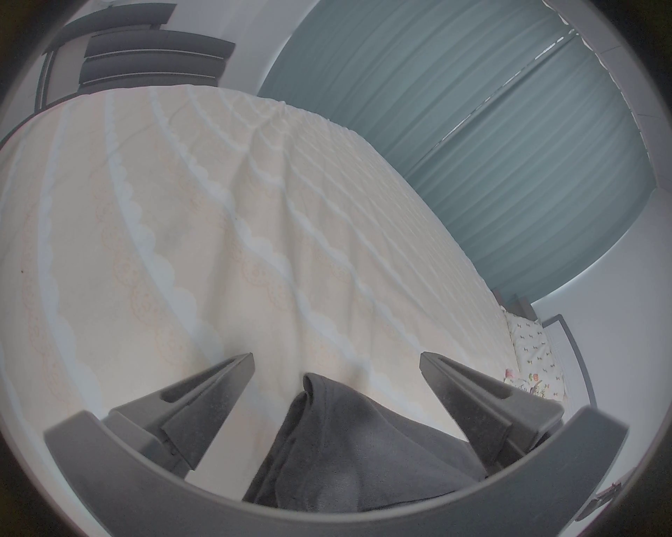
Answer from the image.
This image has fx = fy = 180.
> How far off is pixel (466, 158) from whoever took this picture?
I'd estimate 103.8 centimetres.
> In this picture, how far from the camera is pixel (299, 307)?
13.8 centimetres or so.
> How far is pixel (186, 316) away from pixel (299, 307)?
Roughly 7.9 centimetres.
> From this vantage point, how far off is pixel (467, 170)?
107.1 centimetres from the camera.
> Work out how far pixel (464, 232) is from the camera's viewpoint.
It's roughly 128.8 centimetres from the lens.
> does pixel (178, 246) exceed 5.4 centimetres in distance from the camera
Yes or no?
Yes
